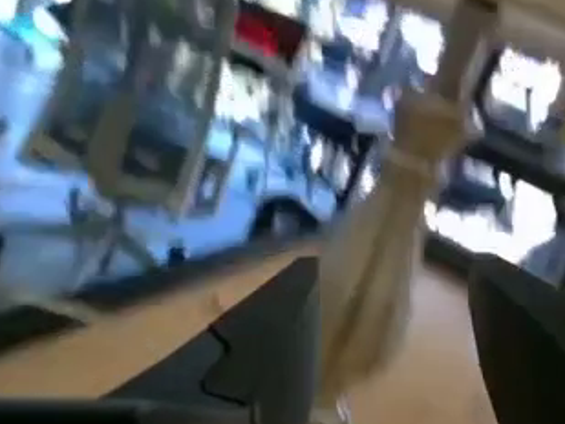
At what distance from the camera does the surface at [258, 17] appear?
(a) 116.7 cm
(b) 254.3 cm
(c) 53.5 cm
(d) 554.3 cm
(b)
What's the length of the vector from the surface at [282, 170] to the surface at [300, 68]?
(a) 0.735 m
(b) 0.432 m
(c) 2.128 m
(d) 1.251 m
(a)
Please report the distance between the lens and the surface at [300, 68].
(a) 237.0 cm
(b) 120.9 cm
(a)
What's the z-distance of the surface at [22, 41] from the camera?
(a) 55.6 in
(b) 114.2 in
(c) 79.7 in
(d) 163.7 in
(d)
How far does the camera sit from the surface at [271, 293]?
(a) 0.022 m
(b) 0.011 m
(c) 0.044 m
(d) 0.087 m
(d)
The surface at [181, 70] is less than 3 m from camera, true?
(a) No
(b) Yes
(b)
